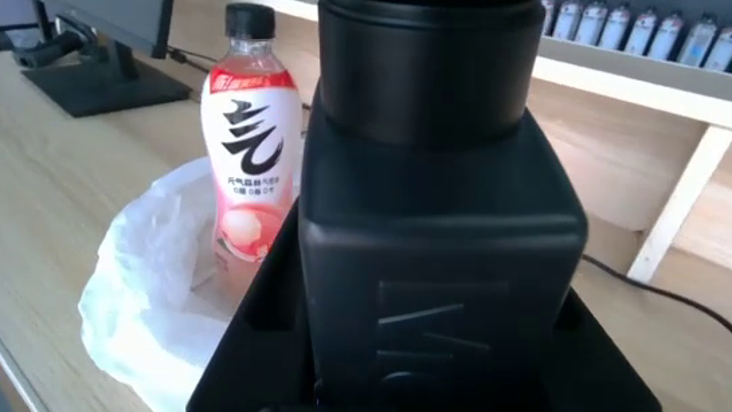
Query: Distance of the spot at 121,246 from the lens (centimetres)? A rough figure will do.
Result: About 26 centimetres.
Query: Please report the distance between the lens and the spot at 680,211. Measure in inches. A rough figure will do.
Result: About 15 inches.
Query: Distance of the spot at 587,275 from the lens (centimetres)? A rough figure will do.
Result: About 43 centimetres.
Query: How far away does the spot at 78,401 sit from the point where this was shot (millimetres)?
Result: About 264 millimetres.
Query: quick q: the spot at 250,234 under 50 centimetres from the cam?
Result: Yes.
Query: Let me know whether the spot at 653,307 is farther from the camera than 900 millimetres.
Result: No.
